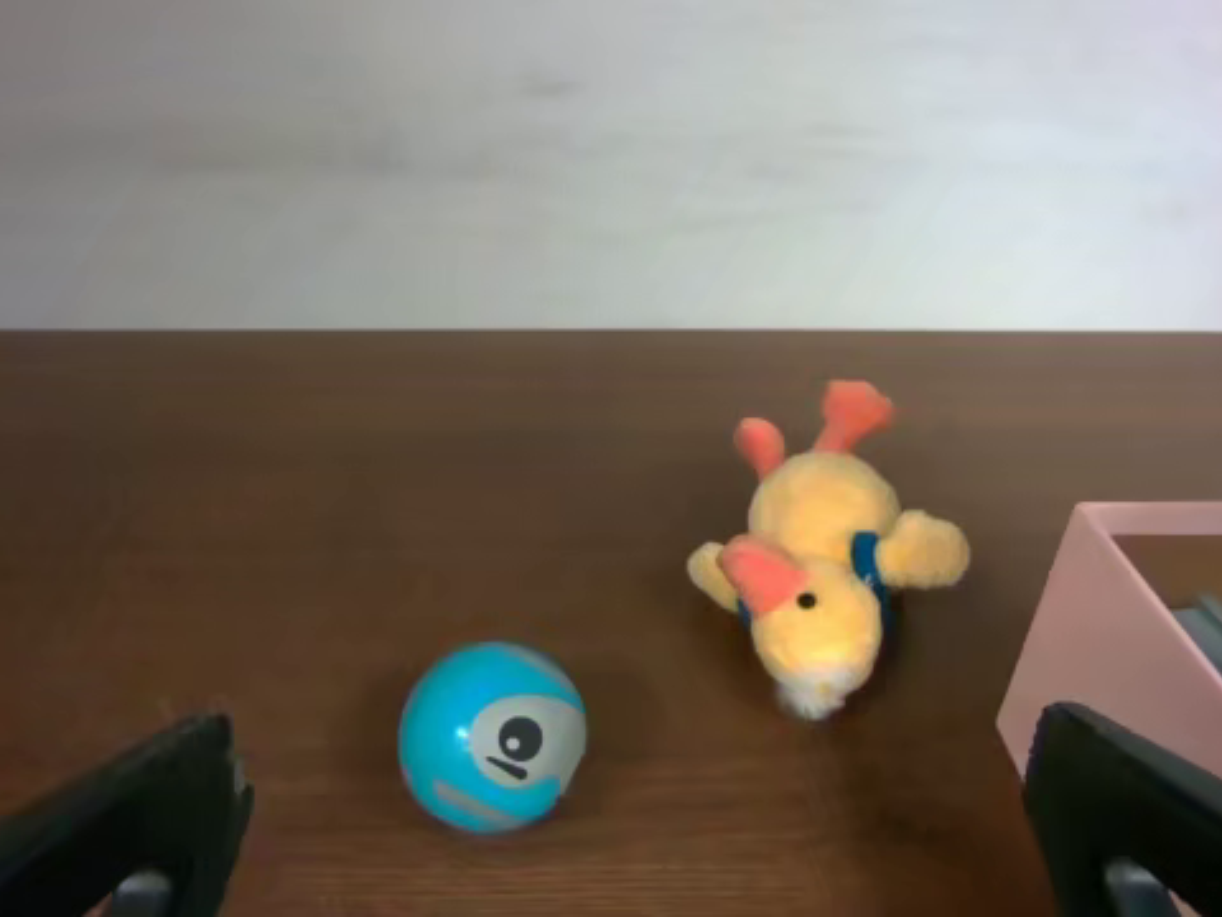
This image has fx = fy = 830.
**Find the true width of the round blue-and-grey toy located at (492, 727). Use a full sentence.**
The span of the round blue-and-grey toy located at (492, 727) from edge to edge is 2.2 inches.

